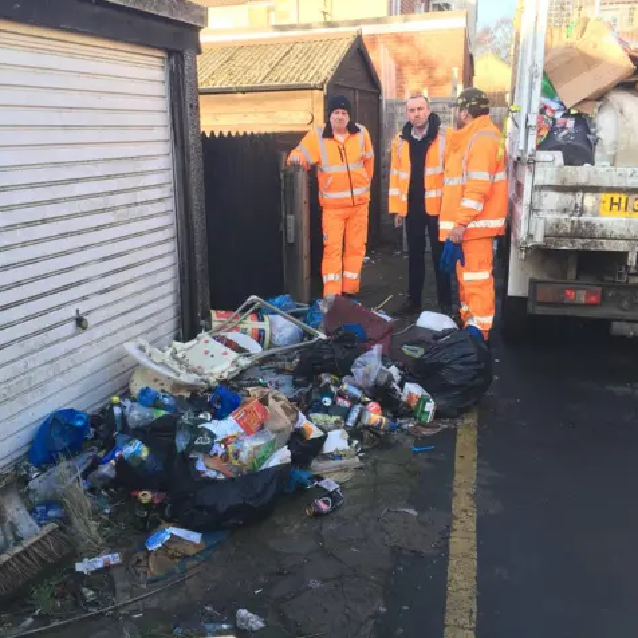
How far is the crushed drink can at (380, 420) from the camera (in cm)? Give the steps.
Edges: (360, 416), (396, 428)
Physical size ≈ 23.8 cm
Size in the image = √((396 - 360)² + (428 - 416)²) = 38 px
Focal length ≈ 710 px
Depth = focal length × physical size / size in the image = 710 × 23.8 / 38 = 444.7 cm
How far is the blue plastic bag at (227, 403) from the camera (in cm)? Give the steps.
Edges: (221, 384), (221, 419)
Physical size ≈ 21.4 cm
Size in the image = 419 - 384 = 35 px
Depth = focal length × physical size / size in the image = 710 × 21.4 / 35 = 434.1 cm
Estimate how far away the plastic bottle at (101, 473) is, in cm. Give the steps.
Edges: (87, 481), (115, 464)
Physical size ≈ 17.5 cm
Size in the image = √((115 - 87)² + (481 - 464)²) = 33 px
Depth = focal length × physical size / size in the image = 710 × 17.5 / 33 = 376.5 cm
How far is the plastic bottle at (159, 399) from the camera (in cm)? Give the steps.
Edges: (136, 394), (177, 407)
Physical size ≈ 26.5 cm
Size in the image = √((177 - 136)² + (407 - 394)²) = 43 px
Depth = focal length × physical size / size in the image = 710 × 26.5 / 43 = 437.6 cm
